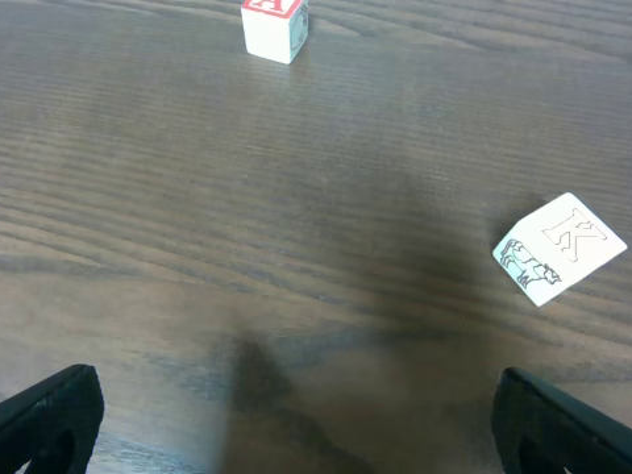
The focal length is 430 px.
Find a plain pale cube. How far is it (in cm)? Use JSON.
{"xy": [267, 46], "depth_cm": 25.4}
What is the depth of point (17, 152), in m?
0.233
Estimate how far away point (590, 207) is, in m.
0.208
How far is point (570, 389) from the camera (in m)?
0.170
